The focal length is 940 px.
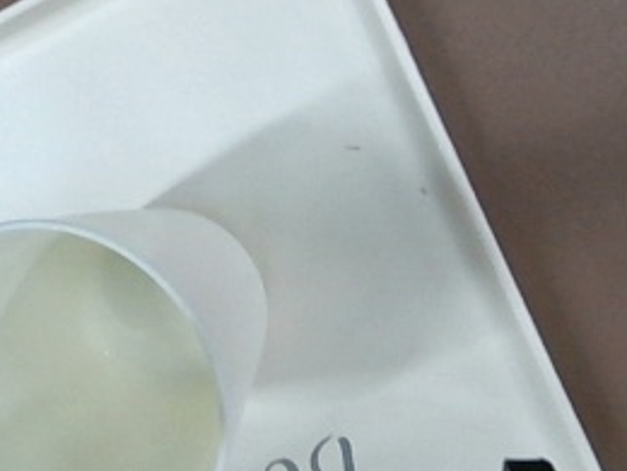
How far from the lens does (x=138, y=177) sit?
0.874 feet

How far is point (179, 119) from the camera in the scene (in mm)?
261

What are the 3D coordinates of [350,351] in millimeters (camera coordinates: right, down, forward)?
(10, 32, 266)

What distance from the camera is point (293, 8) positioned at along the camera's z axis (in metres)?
0.249

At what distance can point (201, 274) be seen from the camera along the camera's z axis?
21.8cm

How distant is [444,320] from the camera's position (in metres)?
0.260

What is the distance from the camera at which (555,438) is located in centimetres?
26.0

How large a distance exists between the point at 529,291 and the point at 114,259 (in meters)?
0.116

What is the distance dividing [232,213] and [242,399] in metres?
0.065

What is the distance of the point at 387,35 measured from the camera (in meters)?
0.240

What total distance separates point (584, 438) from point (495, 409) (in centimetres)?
2.4

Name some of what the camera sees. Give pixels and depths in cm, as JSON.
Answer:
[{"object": "tray", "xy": [307, 37], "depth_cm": 25.0}, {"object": "cup", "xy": [78, 387], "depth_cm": 26.7}]

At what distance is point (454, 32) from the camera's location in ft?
0.810

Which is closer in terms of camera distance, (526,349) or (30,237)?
(30,237)

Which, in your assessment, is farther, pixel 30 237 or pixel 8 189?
pixel 8 189

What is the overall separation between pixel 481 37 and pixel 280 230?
7.6 cm

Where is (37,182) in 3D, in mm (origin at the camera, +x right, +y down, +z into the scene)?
(-81, -16, 272)
